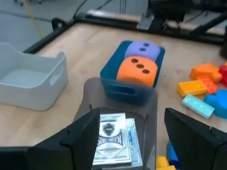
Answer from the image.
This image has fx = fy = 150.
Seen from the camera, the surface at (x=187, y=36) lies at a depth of 23.1 inches.
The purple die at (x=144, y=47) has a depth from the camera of 15.5 inches.
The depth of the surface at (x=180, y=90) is 14.7 inches.
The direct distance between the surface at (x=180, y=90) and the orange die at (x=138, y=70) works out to 5.2 inches.
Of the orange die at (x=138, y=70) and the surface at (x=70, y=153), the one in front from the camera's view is the surface at (x=70, y=153).
